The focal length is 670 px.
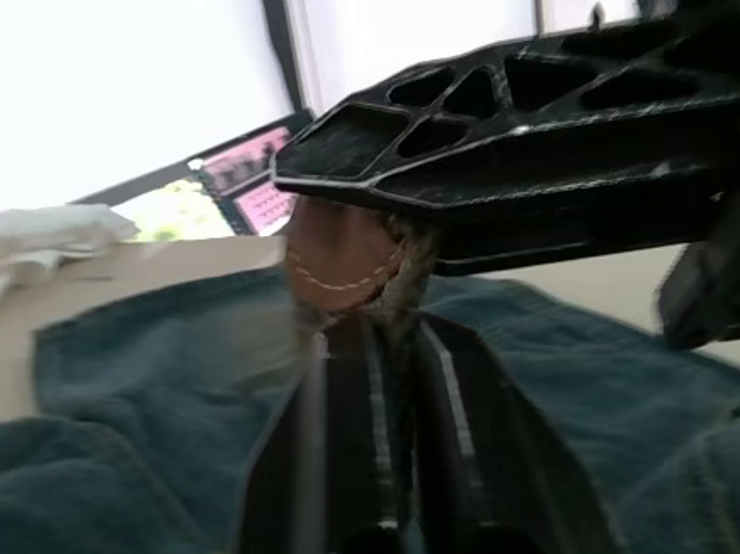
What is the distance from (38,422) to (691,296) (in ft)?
1.01

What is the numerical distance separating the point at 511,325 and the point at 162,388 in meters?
0.20

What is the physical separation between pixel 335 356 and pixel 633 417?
0.25 m

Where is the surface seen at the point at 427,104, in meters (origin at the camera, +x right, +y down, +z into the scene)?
(0.009, -0.027, 0.107)

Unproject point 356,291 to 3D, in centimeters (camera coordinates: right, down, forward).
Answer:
(-0.2, 0.2, 9.7)

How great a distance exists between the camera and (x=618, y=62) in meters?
0.10

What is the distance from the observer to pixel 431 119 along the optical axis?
0.326 ft

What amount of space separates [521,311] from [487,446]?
0.35 m

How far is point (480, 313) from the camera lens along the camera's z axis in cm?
40.9

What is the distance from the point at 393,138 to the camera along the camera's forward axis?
0.10 m

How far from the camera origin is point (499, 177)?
9.4cm

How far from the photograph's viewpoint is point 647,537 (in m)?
0.20

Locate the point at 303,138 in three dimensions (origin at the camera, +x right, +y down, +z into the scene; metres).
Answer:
(-0.011, -0.023, 0.110)

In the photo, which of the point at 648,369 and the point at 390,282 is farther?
the point at 648,369

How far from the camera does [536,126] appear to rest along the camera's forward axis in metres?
0.09

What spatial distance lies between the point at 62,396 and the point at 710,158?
0.37 meters

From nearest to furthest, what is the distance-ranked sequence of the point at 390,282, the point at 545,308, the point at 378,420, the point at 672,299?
the point at 378,420 → the point at 390,282 → the point at 672,299 → the point at 545,308

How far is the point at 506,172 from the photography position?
0.09 metres

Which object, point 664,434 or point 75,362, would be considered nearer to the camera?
point 664,434

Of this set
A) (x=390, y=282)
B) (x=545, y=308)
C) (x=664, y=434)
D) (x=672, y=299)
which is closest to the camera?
(x=390, y=282)

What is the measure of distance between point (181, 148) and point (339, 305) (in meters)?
1.11

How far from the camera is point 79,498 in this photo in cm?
25.9

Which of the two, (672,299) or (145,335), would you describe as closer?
(672,299)
